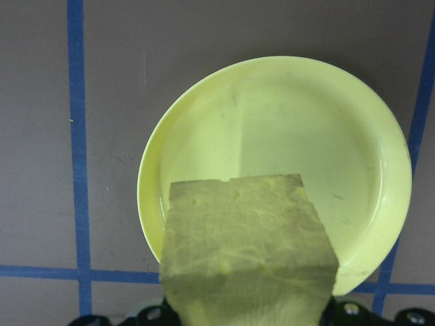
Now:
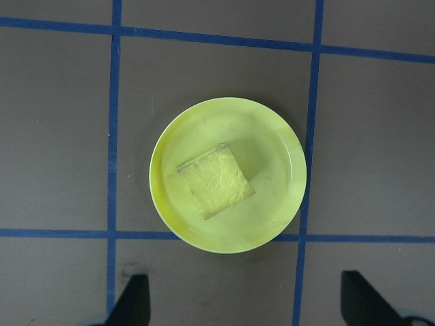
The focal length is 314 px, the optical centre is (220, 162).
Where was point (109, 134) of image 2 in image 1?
[71, 120]
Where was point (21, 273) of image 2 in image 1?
out of view
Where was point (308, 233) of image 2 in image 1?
[392, 281]
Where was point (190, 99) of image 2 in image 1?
[211, 58]
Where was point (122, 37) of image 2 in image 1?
out of view
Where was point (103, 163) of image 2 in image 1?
[65, 166]
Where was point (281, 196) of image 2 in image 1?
[358, 226]
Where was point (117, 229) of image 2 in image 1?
[92, 267]
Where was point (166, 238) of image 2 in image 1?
hidden
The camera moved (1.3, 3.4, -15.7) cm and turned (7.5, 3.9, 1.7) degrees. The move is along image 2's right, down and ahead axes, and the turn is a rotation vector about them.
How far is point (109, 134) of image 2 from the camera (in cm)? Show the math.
Match in image 1: (71, 120)
Lens distortion: small
Without the rotation = (71, 120) rotated by (-7.5, -3.9, -1.7) degrees = (45, 165)
Shift in x = 45 - 109 = -64 px
Pixels from centre = 45 - 220 = -175 px
Depth = (focal length * move right - pixels from centre * move ahead) / shift = (314 * 1.3 - (-175) * (-15.7)) / (-64) = (408.2 - 2747.5) / (-64) = -2339.3 / (-64) = 36.6 cm
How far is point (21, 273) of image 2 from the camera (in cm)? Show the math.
Match in image 1: out of view, so can't triangulate
Depth by eye ≈ 37.3 cm
